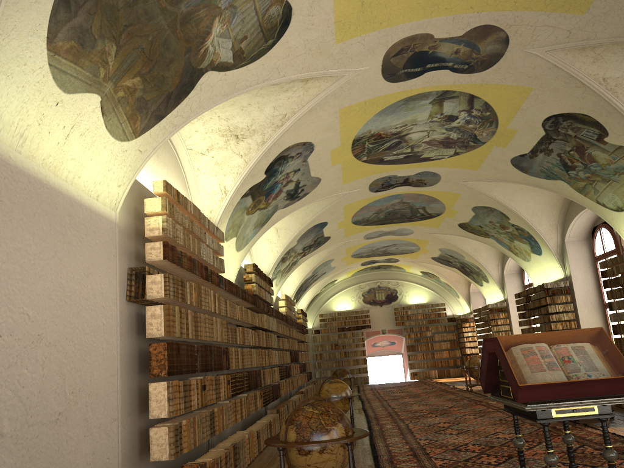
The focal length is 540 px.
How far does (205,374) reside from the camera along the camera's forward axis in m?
11.9

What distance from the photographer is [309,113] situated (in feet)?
37.5

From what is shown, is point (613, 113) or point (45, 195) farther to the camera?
point (613, 113)

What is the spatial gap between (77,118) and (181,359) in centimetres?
382

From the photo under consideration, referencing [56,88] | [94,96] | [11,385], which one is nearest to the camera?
[11,385]

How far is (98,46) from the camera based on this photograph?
6.00 meters

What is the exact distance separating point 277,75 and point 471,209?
43.5ft

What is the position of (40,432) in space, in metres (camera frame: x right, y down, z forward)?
(-2.70, 1.86, 5.36)

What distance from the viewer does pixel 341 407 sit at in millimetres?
12712

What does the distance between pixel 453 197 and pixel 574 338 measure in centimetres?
1401

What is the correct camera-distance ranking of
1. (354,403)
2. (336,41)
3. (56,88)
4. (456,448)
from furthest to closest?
(354,403), (456,448), (336,41), (56,88)

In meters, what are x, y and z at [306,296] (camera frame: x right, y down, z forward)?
(-0.34, 3.35, 35.09)

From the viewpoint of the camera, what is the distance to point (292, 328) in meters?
24.8

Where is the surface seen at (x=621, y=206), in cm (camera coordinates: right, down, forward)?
(817, -100, 1427)

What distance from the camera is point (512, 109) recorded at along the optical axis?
1273 centimetres

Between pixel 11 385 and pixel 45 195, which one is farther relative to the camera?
pixel 45 195

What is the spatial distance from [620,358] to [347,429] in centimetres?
316

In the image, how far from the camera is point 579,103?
38.6 feet

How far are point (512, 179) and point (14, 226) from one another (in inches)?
581

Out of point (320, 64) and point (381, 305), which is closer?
point (320, 64)

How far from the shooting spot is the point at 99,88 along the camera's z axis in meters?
6.38

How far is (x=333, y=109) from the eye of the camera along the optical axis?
11.8 m

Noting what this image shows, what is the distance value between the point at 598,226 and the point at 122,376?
661 inches
